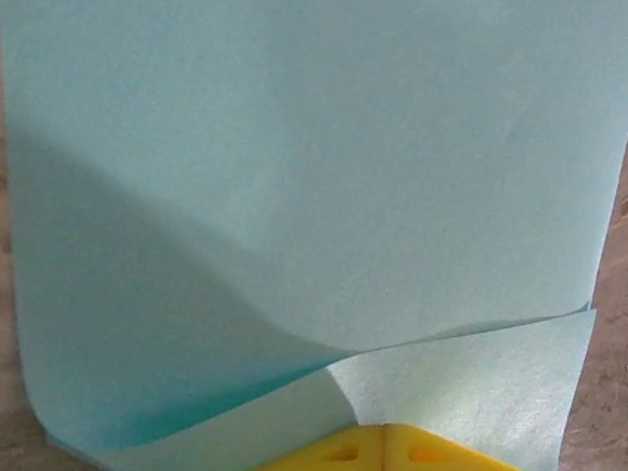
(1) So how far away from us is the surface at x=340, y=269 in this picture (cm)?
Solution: About 8.1 cm from the camera.
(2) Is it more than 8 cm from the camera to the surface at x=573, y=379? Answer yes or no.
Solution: Yes.
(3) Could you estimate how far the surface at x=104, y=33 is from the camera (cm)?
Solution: It's 5.9 cm away.
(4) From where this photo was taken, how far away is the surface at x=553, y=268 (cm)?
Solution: About 10.6 cm from the camera.
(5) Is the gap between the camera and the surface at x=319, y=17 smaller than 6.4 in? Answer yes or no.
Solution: Yes.
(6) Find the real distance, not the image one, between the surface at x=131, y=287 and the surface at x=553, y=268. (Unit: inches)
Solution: Estimated: 3.0 in.
